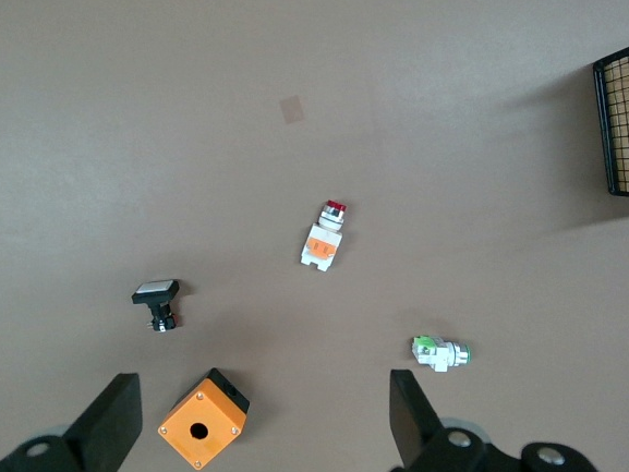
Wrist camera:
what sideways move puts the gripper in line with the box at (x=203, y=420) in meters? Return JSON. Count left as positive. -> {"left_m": 0.097}
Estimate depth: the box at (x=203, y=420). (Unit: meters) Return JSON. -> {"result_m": 0.494}
